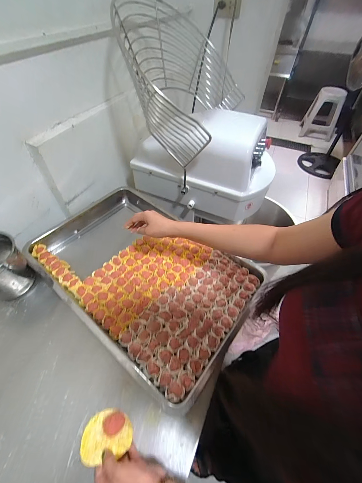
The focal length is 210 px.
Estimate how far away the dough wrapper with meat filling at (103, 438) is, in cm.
37.9
